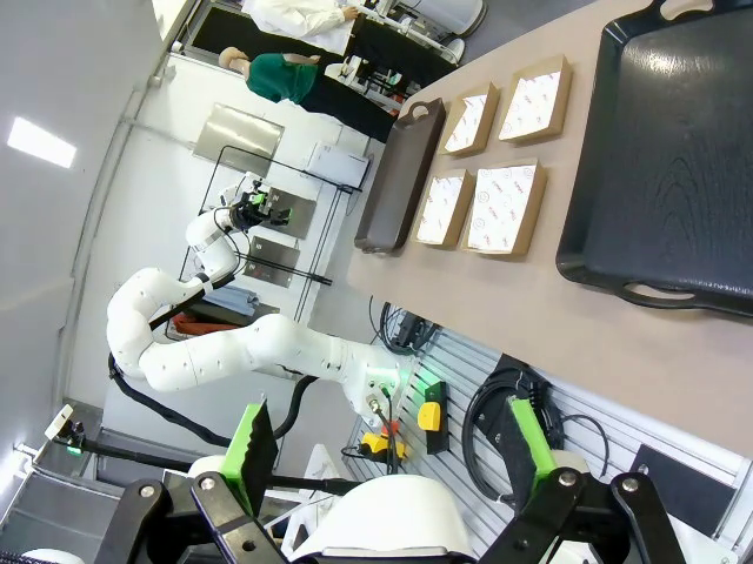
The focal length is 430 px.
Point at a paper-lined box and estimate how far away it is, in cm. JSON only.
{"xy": [445, 200], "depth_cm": 77.0}
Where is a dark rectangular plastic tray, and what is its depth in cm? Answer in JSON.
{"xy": [660, 214], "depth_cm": 37.3}
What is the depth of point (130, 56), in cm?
280.0
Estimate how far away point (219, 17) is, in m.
3.754
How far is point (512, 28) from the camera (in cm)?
233.8
